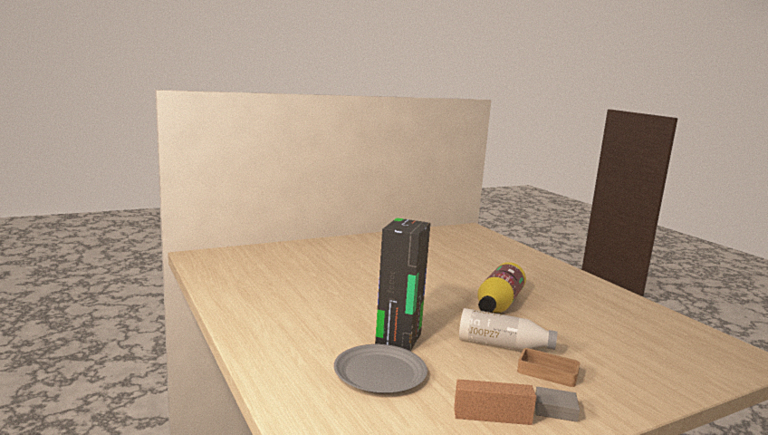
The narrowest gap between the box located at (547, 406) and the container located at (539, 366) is 2 in.
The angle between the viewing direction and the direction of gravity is 75 deg.
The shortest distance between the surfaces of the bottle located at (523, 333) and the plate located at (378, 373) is 4 in.
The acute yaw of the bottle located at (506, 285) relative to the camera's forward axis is 25 deg.
